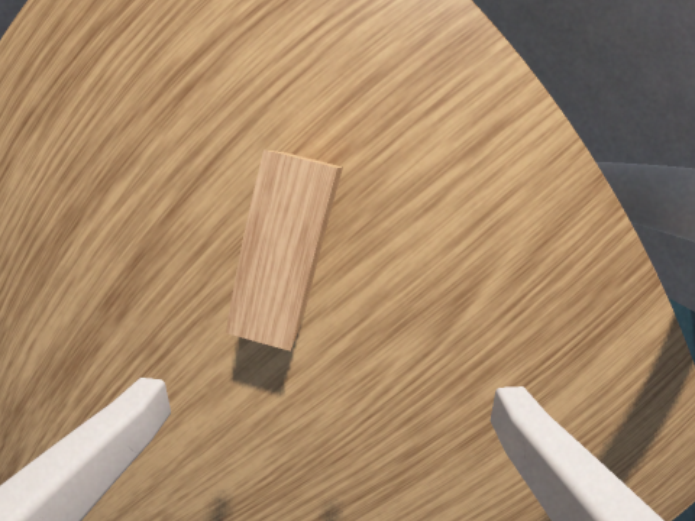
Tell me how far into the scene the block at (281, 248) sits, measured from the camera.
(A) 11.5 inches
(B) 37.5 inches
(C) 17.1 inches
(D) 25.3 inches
A
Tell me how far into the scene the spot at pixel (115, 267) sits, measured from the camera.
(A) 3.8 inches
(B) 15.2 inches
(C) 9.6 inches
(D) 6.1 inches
B
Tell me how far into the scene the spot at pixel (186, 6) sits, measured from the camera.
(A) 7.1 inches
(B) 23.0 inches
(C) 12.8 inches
C
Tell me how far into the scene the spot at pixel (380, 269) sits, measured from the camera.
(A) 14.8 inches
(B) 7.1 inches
A
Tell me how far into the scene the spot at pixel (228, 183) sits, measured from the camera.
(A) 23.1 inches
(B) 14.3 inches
B
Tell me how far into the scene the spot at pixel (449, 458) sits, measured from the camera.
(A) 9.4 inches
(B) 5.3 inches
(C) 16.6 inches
C
